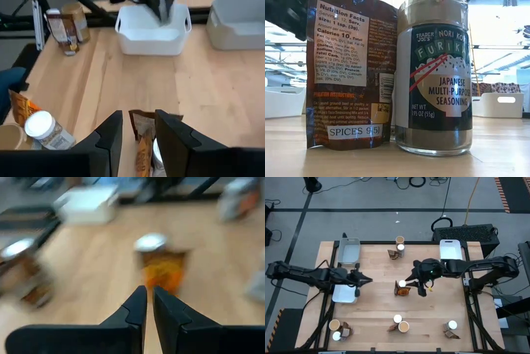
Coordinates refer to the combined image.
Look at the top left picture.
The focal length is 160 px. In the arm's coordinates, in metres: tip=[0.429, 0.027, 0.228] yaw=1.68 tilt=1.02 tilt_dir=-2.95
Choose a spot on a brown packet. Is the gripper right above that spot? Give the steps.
Brown packet: pixel (143, 142)
Going straight down, the gripper lands at: (142, 165)
Error right in the image ≈ 0.004 m
Error up in the image ≈ 0.030 m
Image right, in the arm's axes = (cos(yaw), sin(yaw)) = (cos(1.68), sin(1.68)) = (-0.109, 0.994)
Image up, in the arm's axes = (-sin(yaw), cos(yaw)) = (-0.994, -0.109)
Move = error right * image right + error up * image up = 0.004 * (-0.109, 0.994) + 0.030 * (-0.994, -0.109) = (-0.030, 0.001) m
New position = tip + move = (0.429, 0.027) + (-0.030, 0.001) = (0.399, 0.028) m
Length of the move = sqrt((-0.030)^2 + 0.001^2) = 0.030 m
Lined up (within 0.02 m)? 0.030 >= 0.02, so no
